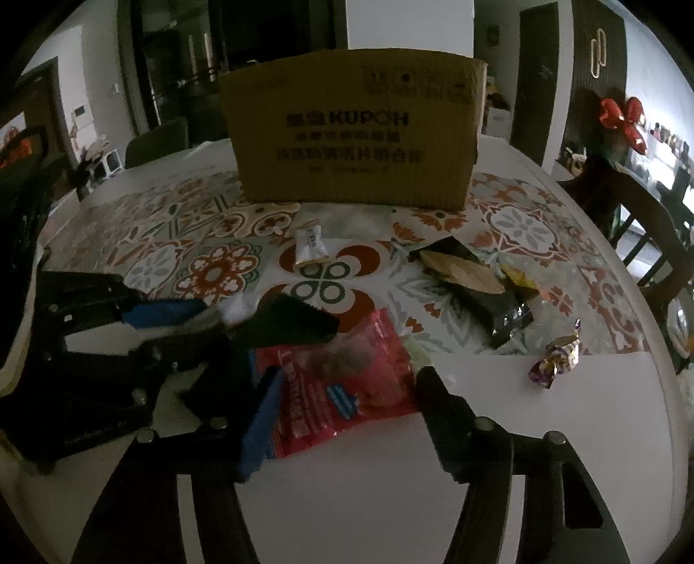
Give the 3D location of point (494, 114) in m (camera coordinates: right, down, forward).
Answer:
(1.716, -2.214, 2.308)

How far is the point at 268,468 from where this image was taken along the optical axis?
102mm

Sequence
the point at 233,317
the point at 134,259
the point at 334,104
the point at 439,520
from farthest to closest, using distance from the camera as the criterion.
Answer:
the point at 134,259 → the point at 334,104 → the point at 233,317 → the point at 439,520

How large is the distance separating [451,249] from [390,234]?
5.5 centimetres

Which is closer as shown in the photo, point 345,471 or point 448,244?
point 345,471

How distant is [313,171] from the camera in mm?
227

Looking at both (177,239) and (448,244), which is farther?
(177,239)

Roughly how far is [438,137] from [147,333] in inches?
10.71

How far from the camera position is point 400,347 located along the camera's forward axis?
0.405 ft

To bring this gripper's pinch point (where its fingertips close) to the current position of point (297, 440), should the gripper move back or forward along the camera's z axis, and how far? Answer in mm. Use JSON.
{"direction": "back", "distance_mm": 30}

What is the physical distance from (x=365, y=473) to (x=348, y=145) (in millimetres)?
231

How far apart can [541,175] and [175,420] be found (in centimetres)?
53.8

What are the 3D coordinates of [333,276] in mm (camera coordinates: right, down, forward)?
(-12, -15, 183)

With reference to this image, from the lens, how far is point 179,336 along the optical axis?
0.118 metres

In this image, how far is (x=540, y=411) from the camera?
108 millimetres

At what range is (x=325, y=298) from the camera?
0.170 meters

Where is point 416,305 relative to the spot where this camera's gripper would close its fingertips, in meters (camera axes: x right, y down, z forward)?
(0.039, -0.033, 0.033)

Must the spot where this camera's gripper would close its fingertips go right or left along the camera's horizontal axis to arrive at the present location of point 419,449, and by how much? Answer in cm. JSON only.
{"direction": "right", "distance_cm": 3.0}

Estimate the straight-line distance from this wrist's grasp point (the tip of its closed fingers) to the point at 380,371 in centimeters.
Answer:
2.1

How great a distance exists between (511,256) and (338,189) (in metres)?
0.167

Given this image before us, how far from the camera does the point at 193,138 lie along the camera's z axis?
1.343 m

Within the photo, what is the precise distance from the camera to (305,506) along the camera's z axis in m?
0.090

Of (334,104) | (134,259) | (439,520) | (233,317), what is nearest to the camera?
(439,520)

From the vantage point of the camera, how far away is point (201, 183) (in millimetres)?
346

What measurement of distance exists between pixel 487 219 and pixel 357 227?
0.129 m

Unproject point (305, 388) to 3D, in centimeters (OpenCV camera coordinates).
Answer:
(-2.0, 3.9, 11.1)
